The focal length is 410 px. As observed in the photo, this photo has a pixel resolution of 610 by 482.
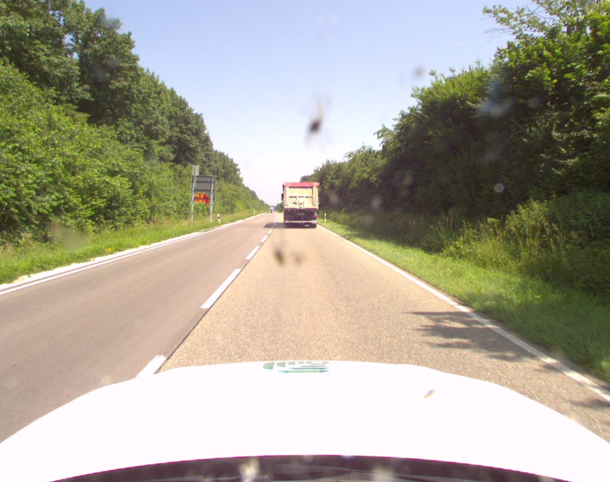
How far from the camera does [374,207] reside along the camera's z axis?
3397 centimetres

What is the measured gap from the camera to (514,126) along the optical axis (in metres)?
13.7

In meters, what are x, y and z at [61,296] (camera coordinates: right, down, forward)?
(-4.24, 0.94, 7.07)

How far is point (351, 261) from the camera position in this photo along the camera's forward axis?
1166 centimetres

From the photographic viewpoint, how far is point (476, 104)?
1545cm

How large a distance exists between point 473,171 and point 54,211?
59.5 ft

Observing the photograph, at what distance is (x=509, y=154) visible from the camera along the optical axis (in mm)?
14700

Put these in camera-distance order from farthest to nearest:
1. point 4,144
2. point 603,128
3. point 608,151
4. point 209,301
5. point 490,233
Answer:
point 4,144 → point 490,233 → point 603,128 → point 608,151 → point 209,301

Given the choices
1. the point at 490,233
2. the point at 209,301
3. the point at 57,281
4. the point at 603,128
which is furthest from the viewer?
the point at 490,233

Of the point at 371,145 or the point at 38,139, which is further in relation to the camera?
the point at 371,145

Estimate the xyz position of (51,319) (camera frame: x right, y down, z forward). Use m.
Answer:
(-3.49, 1.06, 5.63)

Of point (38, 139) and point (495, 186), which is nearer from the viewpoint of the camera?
point (495, 186)

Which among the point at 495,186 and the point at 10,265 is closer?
the point at 10,265

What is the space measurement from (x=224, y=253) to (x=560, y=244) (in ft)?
31.3

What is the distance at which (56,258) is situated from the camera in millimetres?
11023

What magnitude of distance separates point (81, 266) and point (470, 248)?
10.7m

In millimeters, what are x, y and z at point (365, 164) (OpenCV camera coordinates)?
(5759, -7409, 39777)

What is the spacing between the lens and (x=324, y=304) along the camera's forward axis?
6.68 m

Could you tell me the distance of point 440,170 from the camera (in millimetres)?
18092

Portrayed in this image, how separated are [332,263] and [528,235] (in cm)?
481

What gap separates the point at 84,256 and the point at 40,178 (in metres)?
6.69

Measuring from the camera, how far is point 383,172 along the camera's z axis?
1223 inches

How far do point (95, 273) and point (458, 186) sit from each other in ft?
47.4
